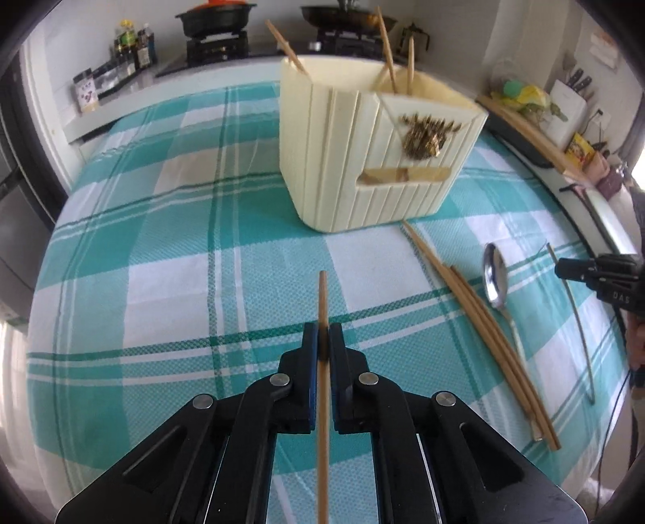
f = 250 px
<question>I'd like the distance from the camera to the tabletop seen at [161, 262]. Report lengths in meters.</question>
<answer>approx. 0.182 meters</answer>
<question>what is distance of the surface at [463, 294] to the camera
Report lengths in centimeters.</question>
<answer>approx. 18.9 centimeters</answer>
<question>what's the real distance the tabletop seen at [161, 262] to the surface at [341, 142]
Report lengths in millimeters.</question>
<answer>approx. 171 millimeters</answer>
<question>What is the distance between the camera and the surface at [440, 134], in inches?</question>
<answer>approx. 5.8 inches</answer>
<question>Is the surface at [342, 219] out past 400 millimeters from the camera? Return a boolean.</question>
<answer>false</answer>
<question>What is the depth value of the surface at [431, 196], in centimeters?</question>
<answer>approx. 21.4 centimeters</answer>
